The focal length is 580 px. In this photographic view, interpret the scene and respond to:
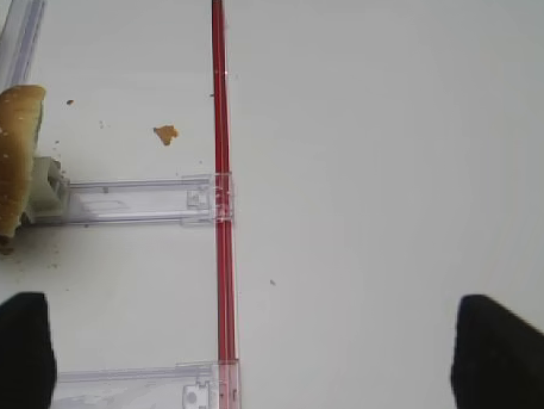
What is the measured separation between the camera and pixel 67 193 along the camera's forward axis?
39.9 cm

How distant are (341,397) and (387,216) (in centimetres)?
13.0

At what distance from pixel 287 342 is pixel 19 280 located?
0.174 meters

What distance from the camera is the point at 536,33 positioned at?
517 millimetres

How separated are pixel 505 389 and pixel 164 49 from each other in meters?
0.448

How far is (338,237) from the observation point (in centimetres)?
39.6

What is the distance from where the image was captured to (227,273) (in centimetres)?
37.8

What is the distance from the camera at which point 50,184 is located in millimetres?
378

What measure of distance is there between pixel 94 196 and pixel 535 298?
0.299m

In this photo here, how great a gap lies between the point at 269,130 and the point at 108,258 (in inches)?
6.12

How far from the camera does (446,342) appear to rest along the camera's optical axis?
35.9 cm

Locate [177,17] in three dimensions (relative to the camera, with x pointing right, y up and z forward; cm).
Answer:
(-8.5, 17.0, 51.9)

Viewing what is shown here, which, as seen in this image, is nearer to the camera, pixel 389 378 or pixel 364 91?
pixel 389 378

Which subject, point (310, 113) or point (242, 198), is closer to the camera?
point (242, 198)

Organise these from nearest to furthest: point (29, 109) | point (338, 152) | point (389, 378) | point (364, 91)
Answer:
1. point (29, 109)
2. point (389, 378)
3. point (338, 152)
4. point (364, 91)

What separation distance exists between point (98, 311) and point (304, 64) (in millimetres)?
263

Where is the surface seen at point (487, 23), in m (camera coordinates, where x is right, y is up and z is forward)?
(0.193, 0.163, 0.524)

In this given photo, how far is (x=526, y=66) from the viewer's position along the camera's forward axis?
1.625 ft

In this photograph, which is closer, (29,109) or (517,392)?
(517,392)

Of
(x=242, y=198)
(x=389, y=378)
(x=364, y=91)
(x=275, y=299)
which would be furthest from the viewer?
(x=364, y=91)

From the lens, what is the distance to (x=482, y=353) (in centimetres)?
10.8

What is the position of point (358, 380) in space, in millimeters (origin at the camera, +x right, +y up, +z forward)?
(50, -102, 344)

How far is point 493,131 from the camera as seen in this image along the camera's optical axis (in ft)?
1.491
